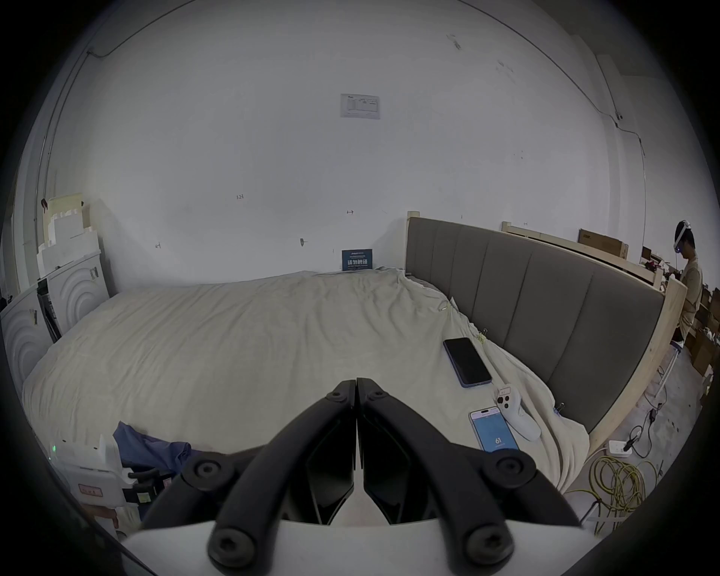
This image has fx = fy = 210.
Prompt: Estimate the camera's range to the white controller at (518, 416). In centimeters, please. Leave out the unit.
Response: 27.9

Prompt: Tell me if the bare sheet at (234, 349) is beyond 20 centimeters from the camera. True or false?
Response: true

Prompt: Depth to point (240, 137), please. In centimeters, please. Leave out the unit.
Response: 84.4

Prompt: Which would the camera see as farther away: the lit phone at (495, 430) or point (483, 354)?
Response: point (483, 354)

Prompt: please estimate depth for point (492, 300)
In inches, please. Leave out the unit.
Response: 20.2

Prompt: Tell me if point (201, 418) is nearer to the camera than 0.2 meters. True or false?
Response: false

